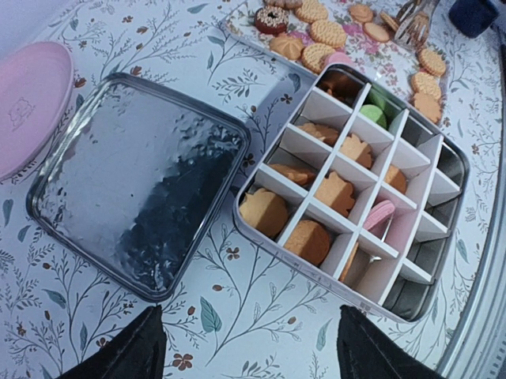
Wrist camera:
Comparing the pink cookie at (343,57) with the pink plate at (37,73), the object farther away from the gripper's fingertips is the pink plate.
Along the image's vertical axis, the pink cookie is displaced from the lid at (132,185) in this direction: up.
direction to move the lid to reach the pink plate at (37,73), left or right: left
